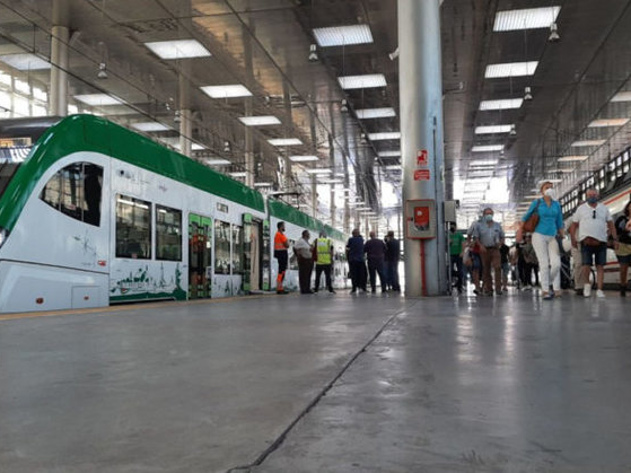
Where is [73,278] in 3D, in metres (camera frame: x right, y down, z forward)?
(-3.21, 0.55, 7.99)

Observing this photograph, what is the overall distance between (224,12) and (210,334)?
37.2 feet

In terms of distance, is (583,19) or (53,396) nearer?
(53,396)

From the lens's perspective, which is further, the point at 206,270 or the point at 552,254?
the point at 206,270

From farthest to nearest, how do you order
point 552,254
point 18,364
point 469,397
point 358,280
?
point 358,280
point 552,254
point 18,364
point 469,397

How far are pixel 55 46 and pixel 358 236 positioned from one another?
887 centimetres

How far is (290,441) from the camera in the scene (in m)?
1.39

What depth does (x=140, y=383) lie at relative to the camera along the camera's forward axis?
2141 mm

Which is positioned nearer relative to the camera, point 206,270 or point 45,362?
point 45,362

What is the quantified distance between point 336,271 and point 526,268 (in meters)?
13.8

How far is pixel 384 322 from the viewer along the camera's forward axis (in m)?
4.53

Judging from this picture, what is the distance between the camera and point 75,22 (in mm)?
14243

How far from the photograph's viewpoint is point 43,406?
1.78m

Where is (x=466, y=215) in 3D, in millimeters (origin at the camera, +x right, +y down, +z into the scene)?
(12171, -1728, 49293)

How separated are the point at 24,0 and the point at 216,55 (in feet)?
15.8

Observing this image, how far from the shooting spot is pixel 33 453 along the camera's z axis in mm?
1344

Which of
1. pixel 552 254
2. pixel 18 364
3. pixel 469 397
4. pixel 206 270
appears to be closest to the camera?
pixel 469 397

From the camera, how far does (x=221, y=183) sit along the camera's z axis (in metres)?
13.6

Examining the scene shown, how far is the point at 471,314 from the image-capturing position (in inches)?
208

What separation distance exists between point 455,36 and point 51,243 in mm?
11270

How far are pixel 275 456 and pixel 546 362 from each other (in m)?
1.59

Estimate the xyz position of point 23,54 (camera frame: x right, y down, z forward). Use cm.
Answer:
(-778, -484, 1598)

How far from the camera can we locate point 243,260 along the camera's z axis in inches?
589
